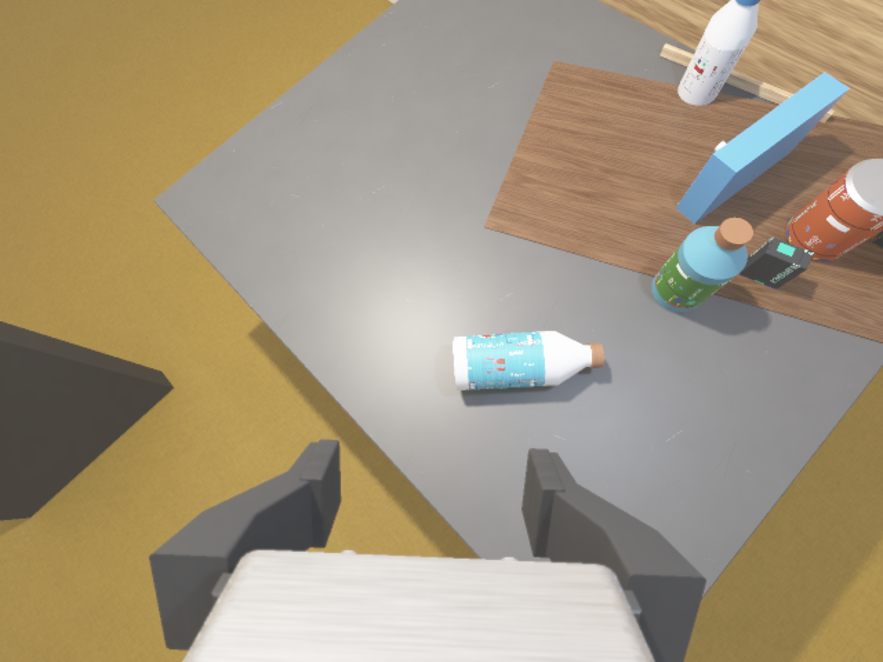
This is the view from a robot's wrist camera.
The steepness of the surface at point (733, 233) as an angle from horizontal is 1°.
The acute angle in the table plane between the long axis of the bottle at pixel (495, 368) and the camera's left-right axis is 2°.
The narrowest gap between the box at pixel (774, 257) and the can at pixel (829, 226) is 3.6 centimeters.
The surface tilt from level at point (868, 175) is 0°.
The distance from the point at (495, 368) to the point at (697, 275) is 24.1 centimeters.
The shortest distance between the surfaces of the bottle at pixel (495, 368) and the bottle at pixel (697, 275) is 10.8 centimeters.
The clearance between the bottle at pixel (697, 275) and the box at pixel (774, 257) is 4.8 centimeters.
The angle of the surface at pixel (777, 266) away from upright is 1°.
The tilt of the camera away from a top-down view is 19°.
